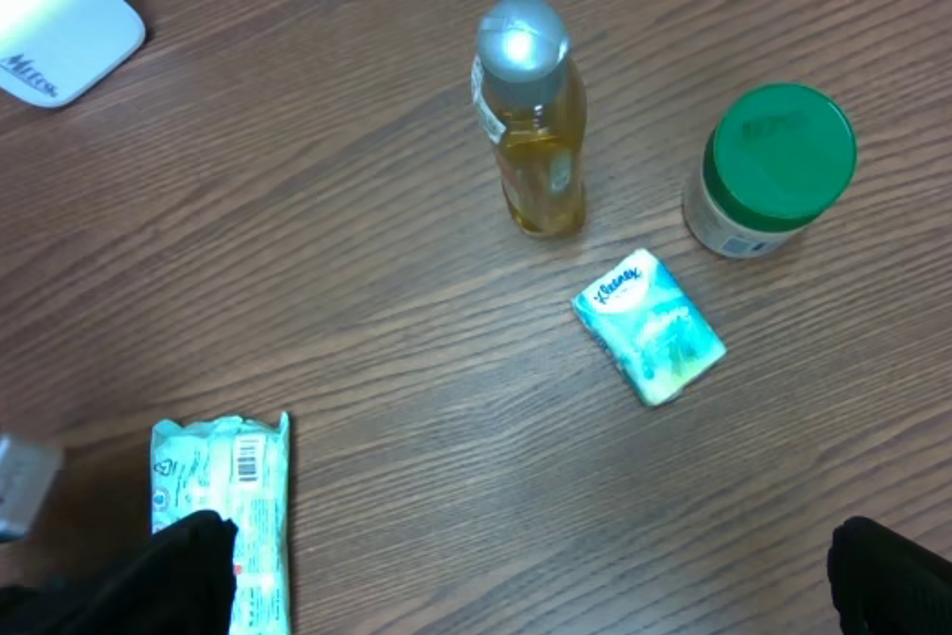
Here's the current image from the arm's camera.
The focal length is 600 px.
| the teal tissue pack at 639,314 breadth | 5.1 cm |
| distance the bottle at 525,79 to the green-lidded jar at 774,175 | 13.0 cm |
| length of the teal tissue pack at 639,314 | 7.3 cm |
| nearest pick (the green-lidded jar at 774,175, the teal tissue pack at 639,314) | the green-lidded jar |
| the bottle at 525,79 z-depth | 20.3 cm |
